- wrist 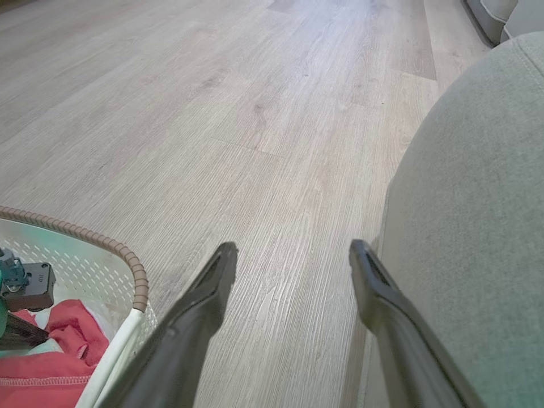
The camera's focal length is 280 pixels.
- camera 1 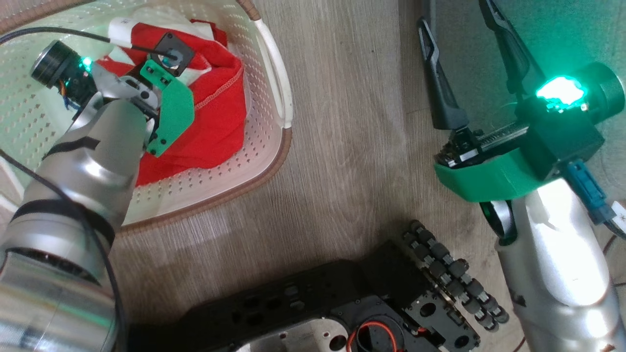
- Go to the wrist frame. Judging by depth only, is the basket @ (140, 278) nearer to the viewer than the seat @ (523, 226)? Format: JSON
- {"result": false}
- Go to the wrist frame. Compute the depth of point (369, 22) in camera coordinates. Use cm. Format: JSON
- {"result_cm": 122.4}
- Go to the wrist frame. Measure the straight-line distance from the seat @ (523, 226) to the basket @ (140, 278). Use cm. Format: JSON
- {"result_cm": 28.0}
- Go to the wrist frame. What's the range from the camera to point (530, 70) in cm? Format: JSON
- {"result_cm": 18.6}
